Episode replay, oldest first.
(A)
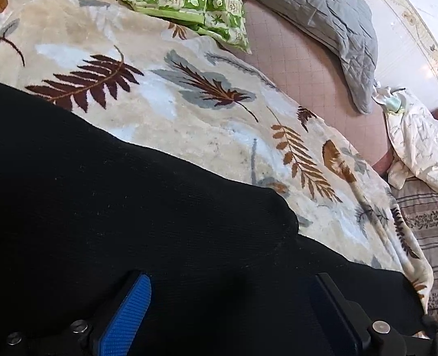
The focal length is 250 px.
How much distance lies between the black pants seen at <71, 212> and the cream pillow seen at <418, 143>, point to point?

91.6 cm

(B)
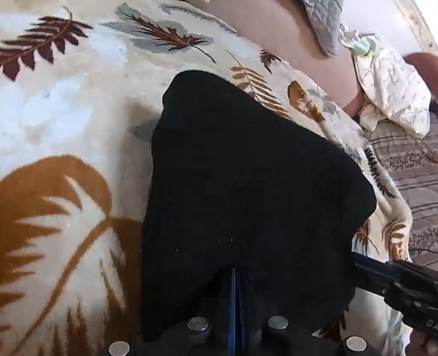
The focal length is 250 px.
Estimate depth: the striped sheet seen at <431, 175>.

54.7 cm

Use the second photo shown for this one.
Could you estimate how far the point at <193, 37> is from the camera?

32.8 cm

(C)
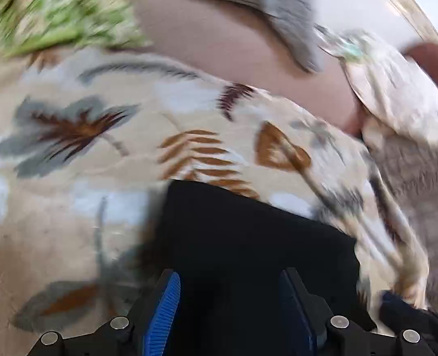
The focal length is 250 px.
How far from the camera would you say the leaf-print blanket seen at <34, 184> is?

17.3 cm

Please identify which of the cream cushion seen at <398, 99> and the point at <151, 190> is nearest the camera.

the point at <151, 190>

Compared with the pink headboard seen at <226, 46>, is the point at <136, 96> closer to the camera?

yes

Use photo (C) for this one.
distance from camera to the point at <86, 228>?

16.8 cm

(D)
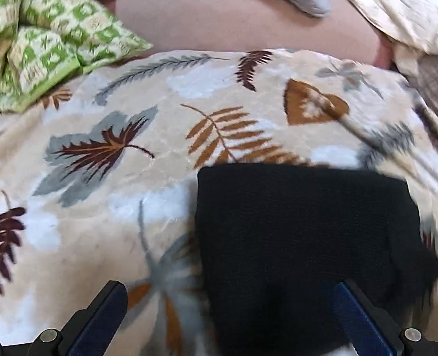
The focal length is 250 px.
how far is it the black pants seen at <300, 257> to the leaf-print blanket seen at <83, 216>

19.0 cm

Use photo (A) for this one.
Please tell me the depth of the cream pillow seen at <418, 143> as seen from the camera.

64.1 cm

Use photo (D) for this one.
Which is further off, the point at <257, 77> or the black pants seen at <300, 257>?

the point at <257, 77>

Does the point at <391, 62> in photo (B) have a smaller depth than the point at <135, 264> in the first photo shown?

no

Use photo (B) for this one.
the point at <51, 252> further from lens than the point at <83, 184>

no

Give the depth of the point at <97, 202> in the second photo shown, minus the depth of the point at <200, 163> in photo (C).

-16.2 cm

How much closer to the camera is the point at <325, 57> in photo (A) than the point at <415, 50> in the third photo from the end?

21.0 cm

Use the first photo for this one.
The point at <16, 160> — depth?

9.9 cm

